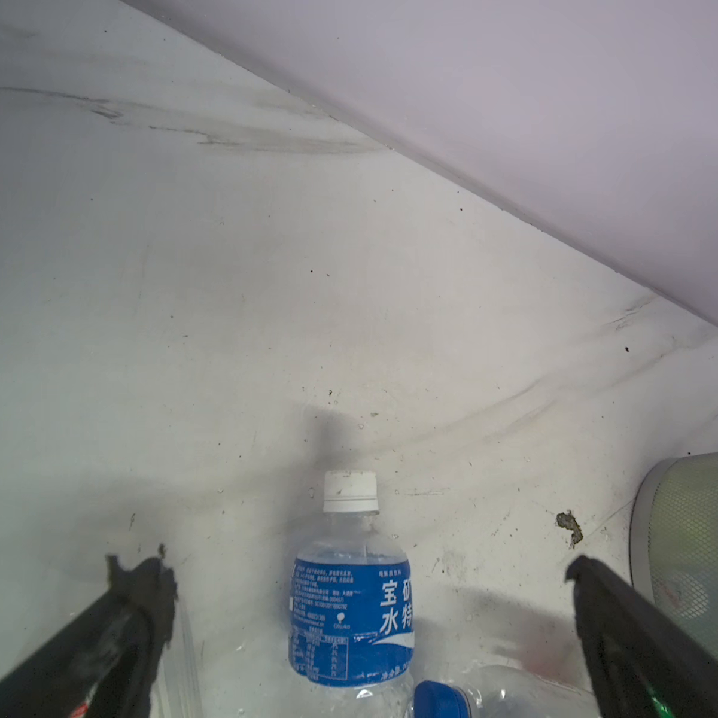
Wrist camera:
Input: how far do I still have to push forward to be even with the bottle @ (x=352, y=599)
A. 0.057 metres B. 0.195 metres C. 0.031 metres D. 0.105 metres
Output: A.
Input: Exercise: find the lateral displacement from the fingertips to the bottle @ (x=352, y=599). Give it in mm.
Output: 12 millimetres left
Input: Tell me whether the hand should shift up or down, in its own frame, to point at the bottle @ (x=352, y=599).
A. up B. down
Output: B.
